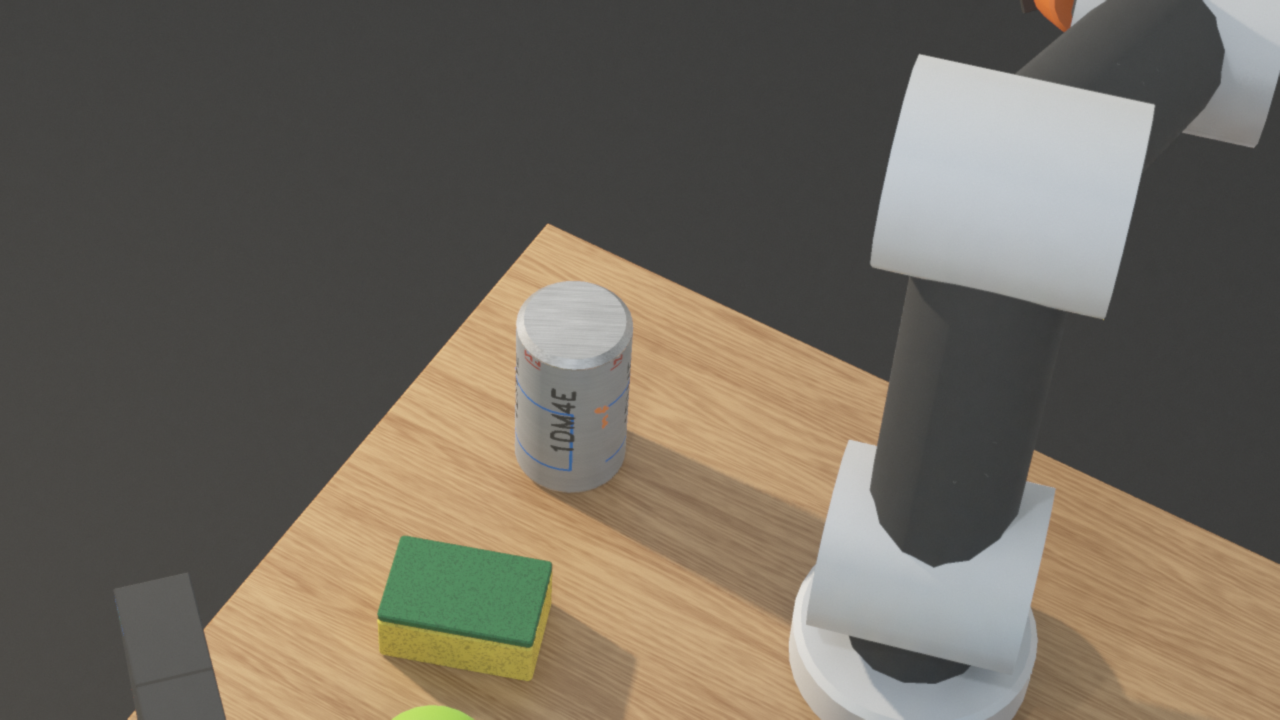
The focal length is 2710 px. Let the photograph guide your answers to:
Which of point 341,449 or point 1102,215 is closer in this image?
point 1102,215

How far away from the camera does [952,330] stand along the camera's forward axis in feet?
4.279

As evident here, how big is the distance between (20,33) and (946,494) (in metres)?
1.822

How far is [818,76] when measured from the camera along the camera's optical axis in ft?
9.680

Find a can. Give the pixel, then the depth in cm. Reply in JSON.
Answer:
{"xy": [572, 385], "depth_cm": 151.9}

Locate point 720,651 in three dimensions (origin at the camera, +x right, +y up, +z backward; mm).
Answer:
(46, -165, -1533)

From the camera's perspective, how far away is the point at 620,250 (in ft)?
9.099

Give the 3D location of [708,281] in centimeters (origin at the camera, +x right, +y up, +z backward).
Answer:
(7.0, 8.0, -275.1)

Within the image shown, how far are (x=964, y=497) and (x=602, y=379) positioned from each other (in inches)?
9.65

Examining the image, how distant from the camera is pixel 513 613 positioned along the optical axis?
149.6cm

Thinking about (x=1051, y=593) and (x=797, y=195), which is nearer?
(x=1051, y=593)

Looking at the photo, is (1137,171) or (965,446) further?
(965,446)

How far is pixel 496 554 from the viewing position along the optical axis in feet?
4.990

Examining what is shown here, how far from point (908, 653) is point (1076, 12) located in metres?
0.357

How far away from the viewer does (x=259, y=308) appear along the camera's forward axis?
2702 mm

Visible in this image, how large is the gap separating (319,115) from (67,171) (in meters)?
0.270

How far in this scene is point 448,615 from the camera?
149.3 centimetres

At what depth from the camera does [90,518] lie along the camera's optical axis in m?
2.528
